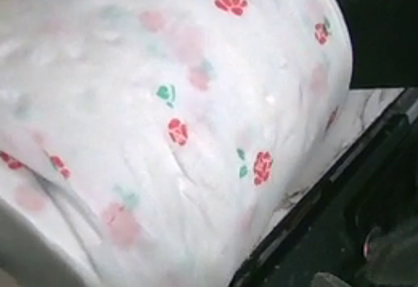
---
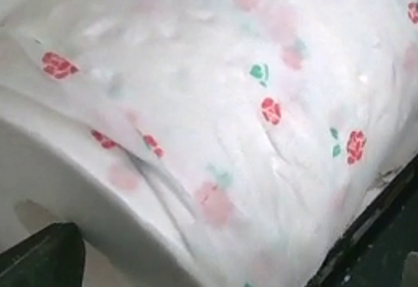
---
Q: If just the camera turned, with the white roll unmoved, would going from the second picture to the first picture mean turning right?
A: yes
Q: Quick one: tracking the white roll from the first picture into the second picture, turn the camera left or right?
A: right
